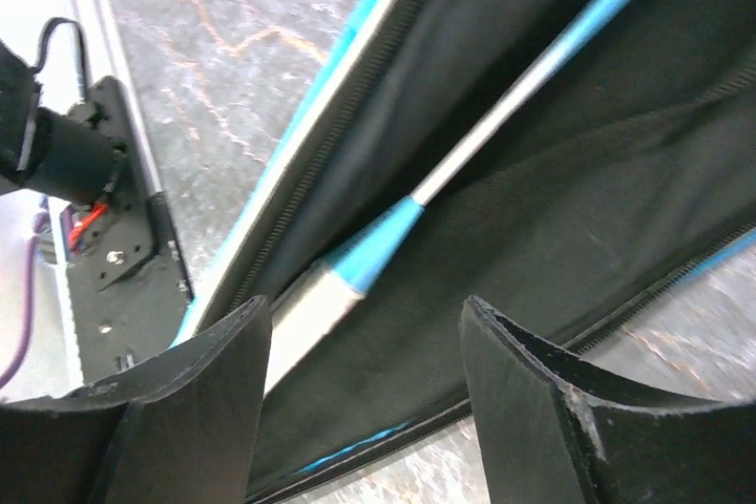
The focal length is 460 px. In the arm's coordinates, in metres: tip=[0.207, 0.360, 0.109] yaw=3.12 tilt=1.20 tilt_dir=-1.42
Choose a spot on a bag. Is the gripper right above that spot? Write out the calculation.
Bag: pixel (655, 152)
Where the gripper would land: (445, 333)
Offset right in the image ≈ 0.106 m
Offset up in the image ≈ 0.079 m
Image right, in the arm's axes = (cos(yaw), sin(yaw)) = (cos(3.12), sin(3.12)) = (-1.000, 0.022)
Image up, in the arm's axes = (-sin(yaw), cos(yaw)) = (-0.022, -1.000)
Move = offset right × image right + offset up × image up = 0.106 × (-1.000, 0.022) + 0.079 × (-0.022, -1.000) = (-0.108, -0.077) m
Goal = tip + move = (0.207, 0.360) + (-0.108, -0.077) = (0.099, 0.283) m
Length of the move = √((-0.108)² + (-0.077)²) = 0.133 m
Lined up (within 0.02 m)? 0.133 ≥ 0.02, so no
